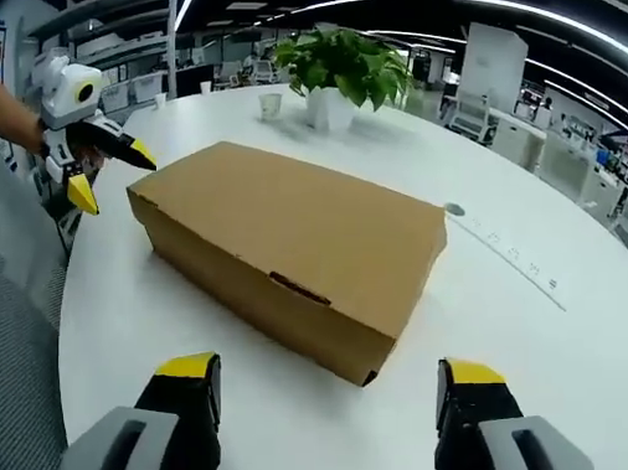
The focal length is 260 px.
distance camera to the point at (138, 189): 23.1 cm
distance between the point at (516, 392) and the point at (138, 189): 43.4 cm
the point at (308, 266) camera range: 16.0 cm
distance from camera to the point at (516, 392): 15.9 cm
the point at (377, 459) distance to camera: 13.3 cm
